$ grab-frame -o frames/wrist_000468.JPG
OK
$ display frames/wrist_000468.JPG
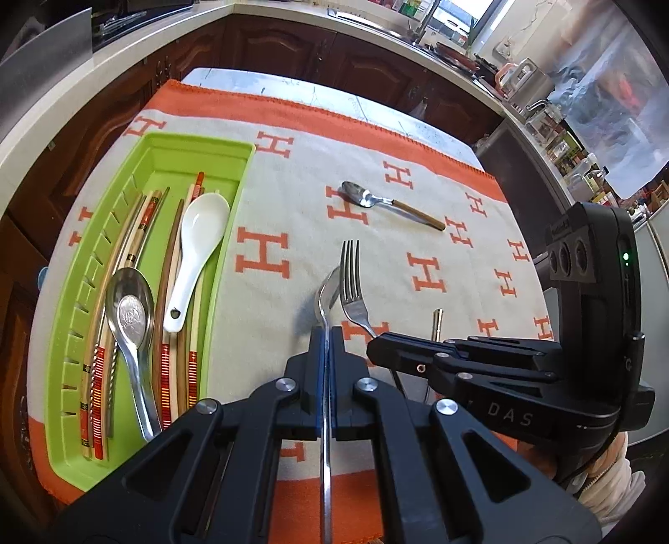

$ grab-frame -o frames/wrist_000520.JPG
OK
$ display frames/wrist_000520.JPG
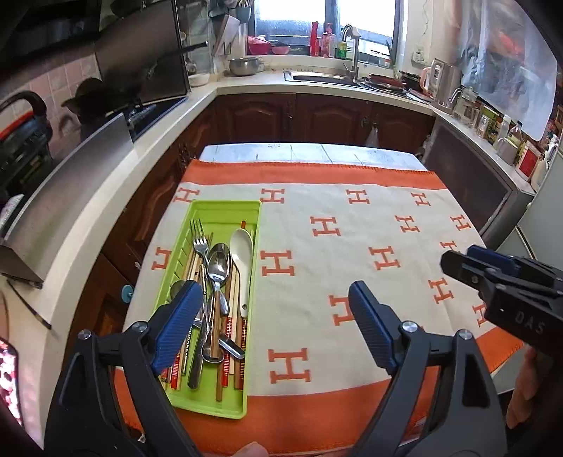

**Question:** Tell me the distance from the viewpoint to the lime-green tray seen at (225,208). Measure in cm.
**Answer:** The lime-green tray seen at (225,208) sits 34.4 centimetres from the camera.

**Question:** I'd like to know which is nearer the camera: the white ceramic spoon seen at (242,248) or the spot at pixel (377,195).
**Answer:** The white ceramic spoon seen at (242,248) and the spot at pixel (377,195) differ in depth, and the closer of them is the white ceramic spoon seen at (242,248).

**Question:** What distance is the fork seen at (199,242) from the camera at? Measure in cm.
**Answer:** The fork seen at (199,242) lies at roughly 31.9 centimetres from the camera.

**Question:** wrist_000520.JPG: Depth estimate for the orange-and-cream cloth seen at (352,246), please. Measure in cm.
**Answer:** The depth of the orange-and-cream cloth seen at (352,246) is 33.3 centimetres.

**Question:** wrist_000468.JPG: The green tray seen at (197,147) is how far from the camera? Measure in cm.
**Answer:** The distance between the camera and the green tray seen at (197,147) comes out to 20.1 centimetres.

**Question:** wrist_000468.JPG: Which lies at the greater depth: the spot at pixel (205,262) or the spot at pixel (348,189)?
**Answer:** Of the two, the spot at pixel (205,262) and the spot at pixel (348,189), the farther is the spot at pixel (348,189).

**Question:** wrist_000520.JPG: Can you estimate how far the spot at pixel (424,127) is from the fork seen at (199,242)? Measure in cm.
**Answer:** Going straight from the fork seen at (199,242) to the spot at pixel (424,127) covers 117.2 centimetres.

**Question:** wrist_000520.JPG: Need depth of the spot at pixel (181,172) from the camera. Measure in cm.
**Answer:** Along the camera's viewing axis, the spot at pixel (181,172) is 57.9 centimetres out.

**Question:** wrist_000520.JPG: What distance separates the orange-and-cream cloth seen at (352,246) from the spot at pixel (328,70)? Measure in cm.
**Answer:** The spot at pixel (328,70) lies at a distance from the orange-and-cream cloth seen at (352,246) of about 132.5 centimetres.

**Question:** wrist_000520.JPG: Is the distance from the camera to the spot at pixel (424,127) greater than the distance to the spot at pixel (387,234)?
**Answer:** Yes.

